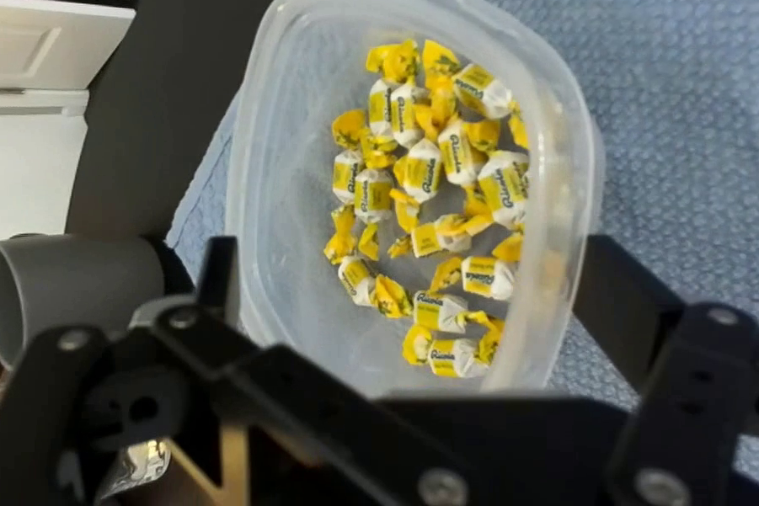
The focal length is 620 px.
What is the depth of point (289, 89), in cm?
27.1
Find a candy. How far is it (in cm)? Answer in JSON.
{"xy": [502, 180], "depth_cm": 20.6}
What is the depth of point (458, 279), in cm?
23.9
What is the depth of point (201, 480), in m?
0.11
